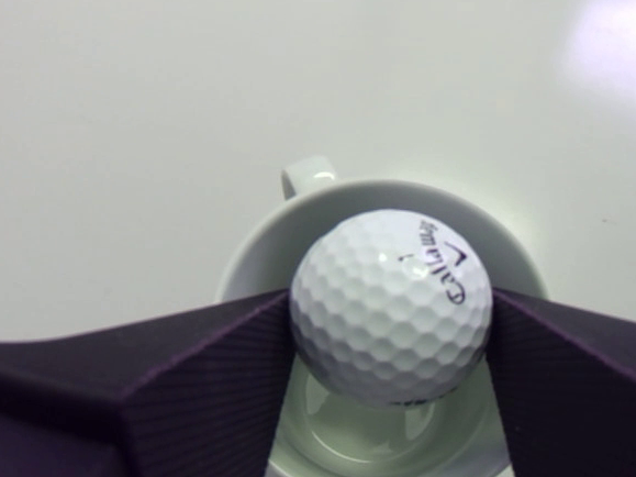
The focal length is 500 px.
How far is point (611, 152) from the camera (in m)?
0.277
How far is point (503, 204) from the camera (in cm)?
24.9
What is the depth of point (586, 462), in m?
0.065
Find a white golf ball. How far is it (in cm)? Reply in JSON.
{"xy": [391, 288], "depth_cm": 10.8}
